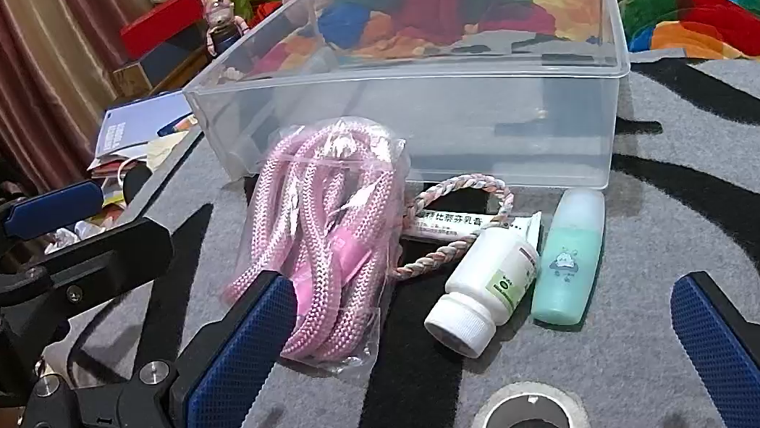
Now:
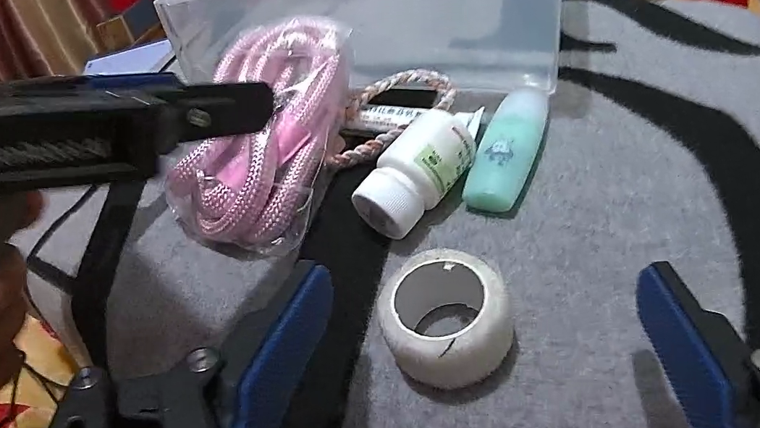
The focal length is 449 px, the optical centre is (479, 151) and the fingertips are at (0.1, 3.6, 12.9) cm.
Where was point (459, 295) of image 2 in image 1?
[536, 414]
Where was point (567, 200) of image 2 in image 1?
[628, 308]
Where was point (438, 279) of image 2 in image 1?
[522, 408]
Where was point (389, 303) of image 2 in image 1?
out of view
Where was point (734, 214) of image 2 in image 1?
out of view
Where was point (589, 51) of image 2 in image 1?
[636, 134]
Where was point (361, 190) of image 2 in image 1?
[434, 318]
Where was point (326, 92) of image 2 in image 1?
[384, 208]
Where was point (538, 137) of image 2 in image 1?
[598, 245]
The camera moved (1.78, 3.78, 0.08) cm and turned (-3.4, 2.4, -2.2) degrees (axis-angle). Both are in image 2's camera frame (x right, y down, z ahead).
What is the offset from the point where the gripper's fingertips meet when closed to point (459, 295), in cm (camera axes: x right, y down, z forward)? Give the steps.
In image 1: (536, 414)
Lens distortion: too large to triangulate
Depth by eye ≈ 14.3 cm
Right of the camera ≈ -0.7 cm
Down from the camera ≈ 4.8 cm
Offset = (right, down, depth) − fingertips = (-0.7, 4.8, 14.3) − (0.1, 3.6, 12.9) = (-0.8, 1.2, 1.4) cm
Would closing now pinch that exact spot? maybe
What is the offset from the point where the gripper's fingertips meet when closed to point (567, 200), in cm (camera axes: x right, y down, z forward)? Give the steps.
In image 1: (628, 308)
Lens distortion: too large to triangulate
Depth by eye ≈ 17.6 cm
Right of the camera = (x − centre x) × depth ÷ focal length = (567 − 479) × 17.6 ÷ 449 = 3.4 cm
Down from the camera = (y − centre y) × depth ÷ focal length = (200 − 151) × 17.6 ÷ 449 = 1.9 cm
Offset = (right, down, depth) − fingertips = (3.4, 1.9, 17.6) − (0.1, 3.6, 12.9) = (3.3, -1.7, 4.7) cm
Would closing now pinch that exact spot? no
